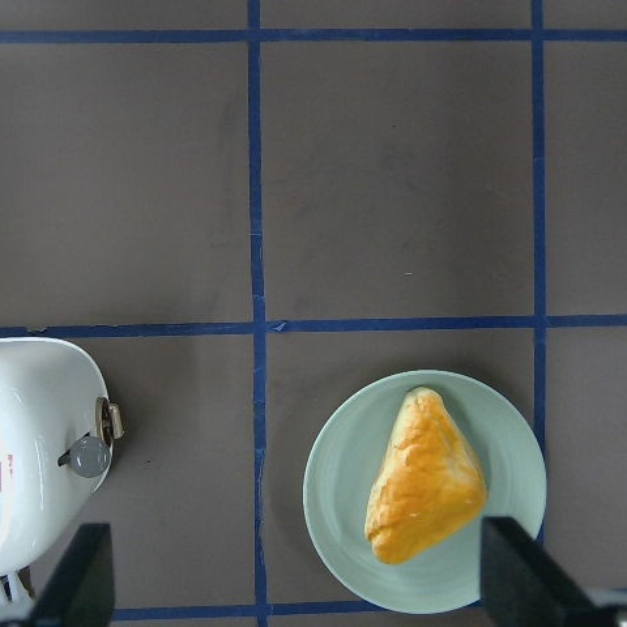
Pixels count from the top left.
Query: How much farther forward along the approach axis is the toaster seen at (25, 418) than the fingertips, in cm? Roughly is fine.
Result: 18
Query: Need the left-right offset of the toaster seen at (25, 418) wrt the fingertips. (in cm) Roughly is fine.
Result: left by 14
